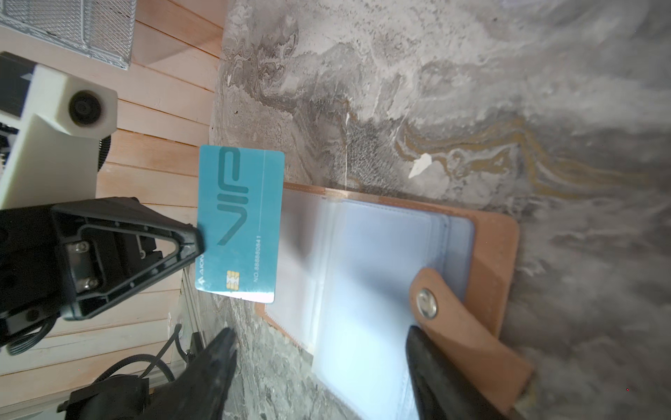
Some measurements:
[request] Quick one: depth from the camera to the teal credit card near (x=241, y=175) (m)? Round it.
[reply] 0.13 metres.
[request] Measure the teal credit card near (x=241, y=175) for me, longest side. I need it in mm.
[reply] I'd put the teal credit card near (x=241, y=175) at 78 millimetres.
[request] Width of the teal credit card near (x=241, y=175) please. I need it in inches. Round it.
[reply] Around 2 inches across.
